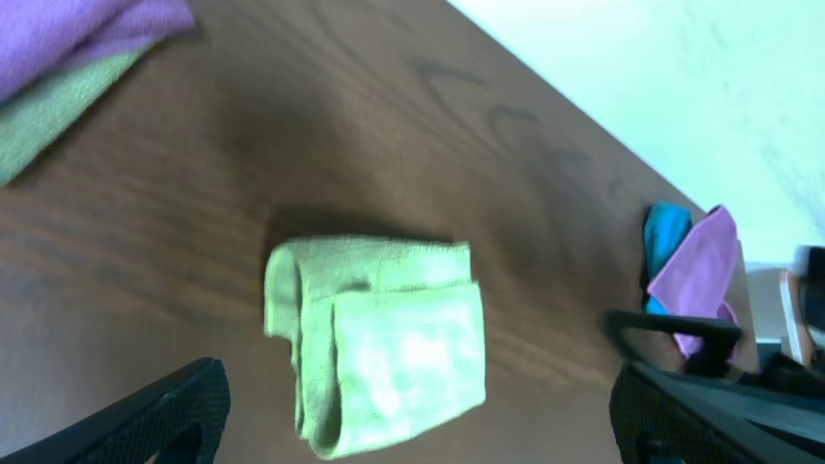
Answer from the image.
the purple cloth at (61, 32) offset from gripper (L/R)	Left by 0.143 m
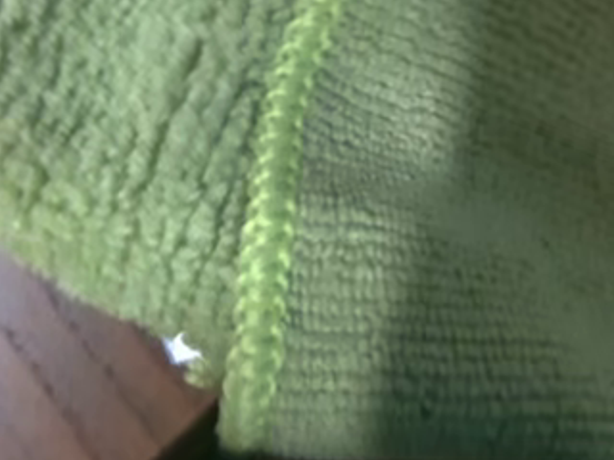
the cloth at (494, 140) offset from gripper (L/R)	Right by 0.020 m
